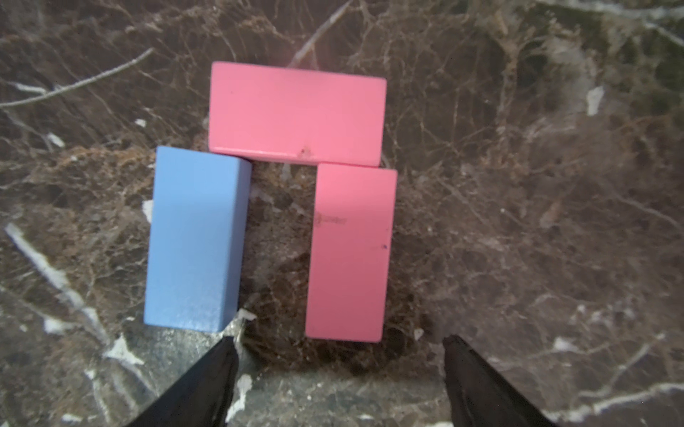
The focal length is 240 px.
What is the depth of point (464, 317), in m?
0.106
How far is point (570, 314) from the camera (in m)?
0.108
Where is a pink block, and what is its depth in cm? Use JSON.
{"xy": [296, 112], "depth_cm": 8.3}
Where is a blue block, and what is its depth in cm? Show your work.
Position in the image: (193, 236)
Opposite edges: (187, 329), (204, 152)
Span in the image = sqrt((204 - 187)^2 + (329 - 152)^2) = 178 px
Physical span: about 6.0 cm
Distance from the camera = focal length * physical span / span in the image = 240 * 6.0 / 178 = 8.1 cm
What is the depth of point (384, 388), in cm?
10.7
